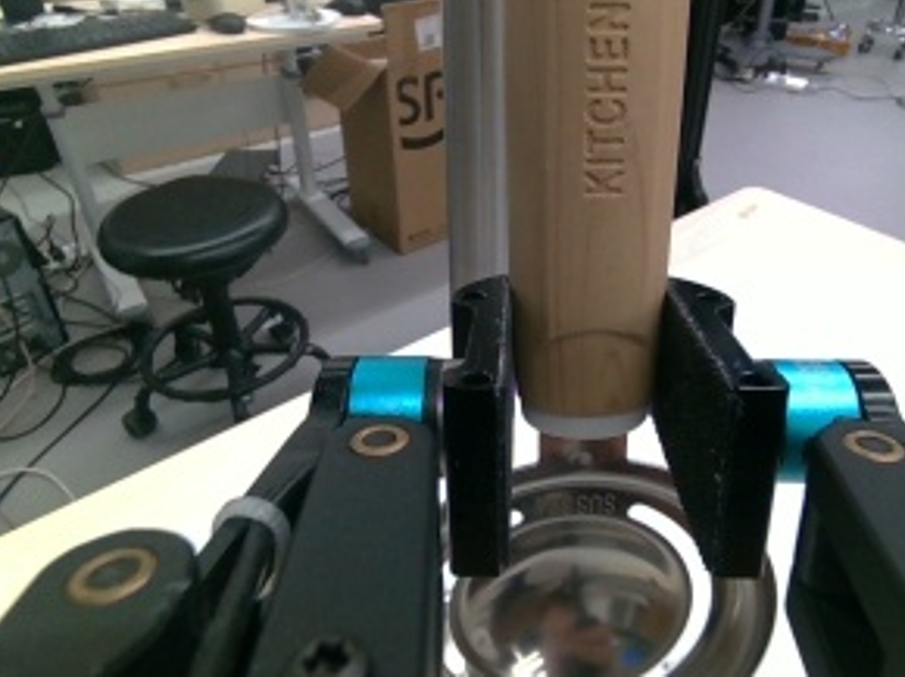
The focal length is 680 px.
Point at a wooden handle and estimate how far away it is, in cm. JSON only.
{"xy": [594, 163], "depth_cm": 8.8}
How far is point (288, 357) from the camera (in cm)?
138.4
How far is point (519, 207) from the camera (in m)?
0.093
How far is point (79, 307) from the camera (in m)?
1.680
